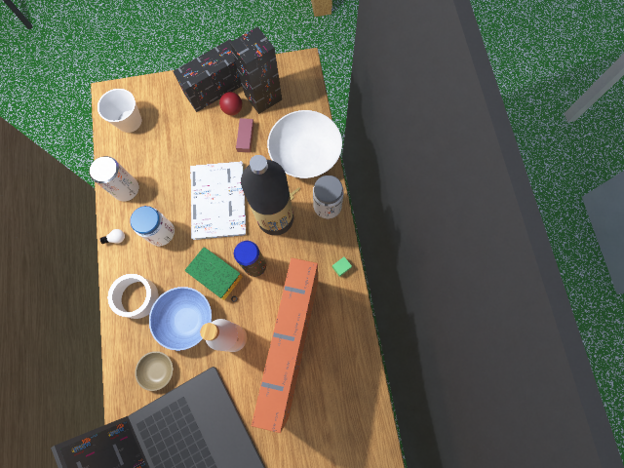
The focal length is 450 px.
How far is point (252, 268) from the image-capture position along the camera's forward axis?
94.4 cm

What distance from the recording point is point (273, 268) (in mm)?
1039

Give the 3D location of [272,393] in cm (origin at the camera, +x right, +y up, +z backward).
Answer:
(-6.9, -27.7, -77.6)

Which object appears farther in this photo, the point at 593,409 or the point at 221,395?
the point at 221,395

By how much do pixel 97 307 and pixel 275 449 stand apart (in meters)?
1.029

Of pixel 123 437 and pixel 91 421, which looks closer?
pixel 123 437

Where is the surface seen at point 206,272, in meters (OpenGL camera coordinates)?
(-0.237, -0.086, -1.001)

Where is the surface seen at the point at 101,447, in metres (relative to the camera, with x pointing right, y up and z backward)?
(-0.398, -0.404, -0.845)

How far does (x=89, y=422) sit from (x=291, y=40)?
5.786 feet

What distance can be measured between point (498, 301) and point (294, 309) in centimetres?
36.6

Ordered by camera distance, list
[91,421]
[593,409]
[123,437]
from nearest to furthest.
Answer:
[593,409]
[123,437]
[91,421]

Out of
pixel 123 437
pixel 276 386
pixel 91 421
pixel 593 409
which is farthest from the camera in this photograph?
pixel 91 421

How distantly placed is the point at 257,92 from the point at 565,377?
2.868ft

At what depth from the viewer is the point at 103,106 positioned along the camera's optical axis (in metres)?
1.096

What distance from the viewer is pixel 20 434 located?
1133mm

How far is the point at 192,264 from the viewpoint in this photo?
1006 millimetres

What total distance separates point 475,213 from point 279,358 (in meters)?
0.419

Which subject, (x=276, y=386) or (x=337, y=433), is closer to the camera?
(x=276, y=386)

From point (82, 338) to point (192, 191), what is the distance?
792 millimetres

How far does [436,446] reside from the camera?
107.1 centimetres

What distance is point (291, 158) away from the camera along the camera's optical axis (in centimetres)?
111.0

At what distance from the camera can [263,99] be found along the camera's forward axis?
1.109m

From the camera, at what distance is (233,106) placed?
1106 millimetres
